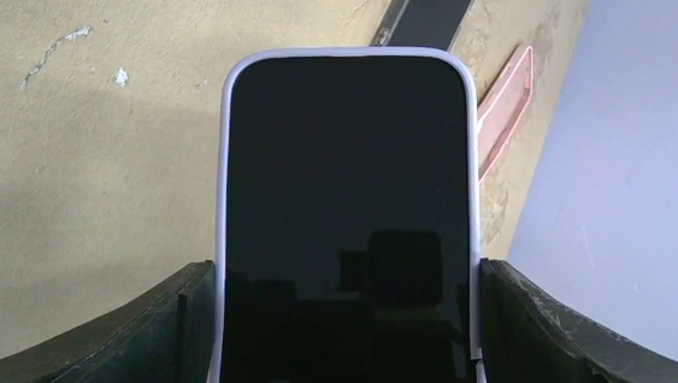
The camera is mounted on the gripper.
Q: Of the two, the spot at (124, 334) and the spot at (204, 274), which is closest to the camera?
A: the spot at (124, 334)
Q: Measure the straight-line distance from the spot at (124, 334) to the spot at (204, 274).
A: 1.5 inches
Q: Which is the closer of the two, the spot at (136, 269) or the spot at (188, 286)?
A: the spot at (188, 286)
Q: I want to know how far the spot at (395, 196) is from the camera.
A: 5.7 inches
